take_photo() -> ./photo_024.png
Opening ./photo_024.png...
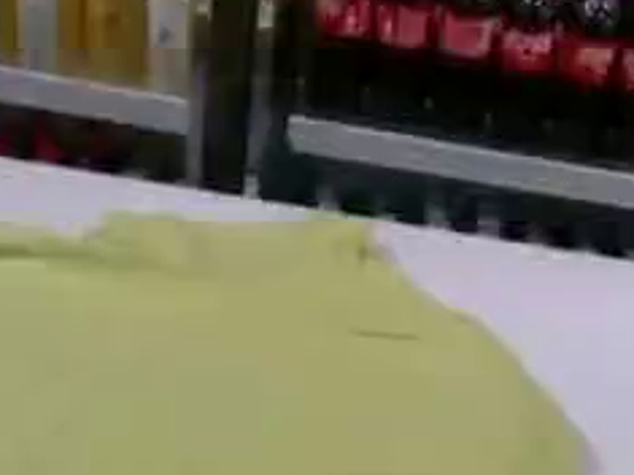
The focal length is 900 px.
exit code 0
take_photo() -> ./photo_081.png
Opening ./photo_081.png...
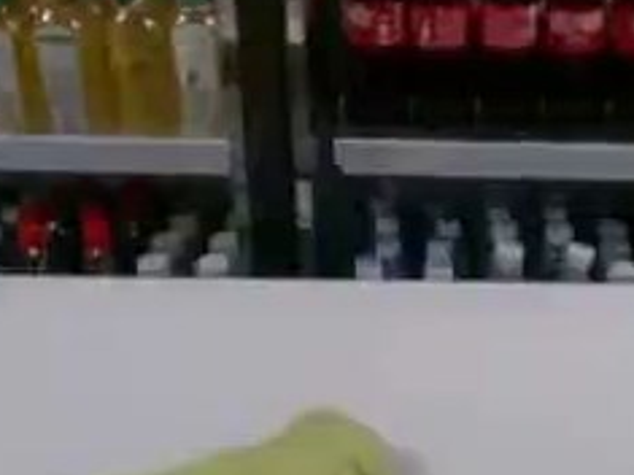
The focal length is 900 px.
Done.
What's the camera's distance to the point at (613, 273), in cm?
103.1 centimeters

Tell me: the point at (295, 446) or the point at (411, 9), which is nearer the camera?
the point at (295, 446)

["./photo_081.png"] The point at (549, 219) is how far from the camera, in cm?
113.1 centimeters

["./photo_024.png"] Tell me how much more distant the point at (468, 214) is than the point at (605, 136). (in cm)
18.4 centimeters

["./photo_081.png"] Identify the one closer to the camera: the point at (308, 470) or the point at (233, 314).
the point at (308, 470)

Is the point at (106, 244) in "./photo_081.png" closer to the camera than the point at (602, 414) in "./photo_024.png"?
no

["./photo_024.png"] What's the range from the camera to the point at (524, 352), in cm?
43.4 centimeters

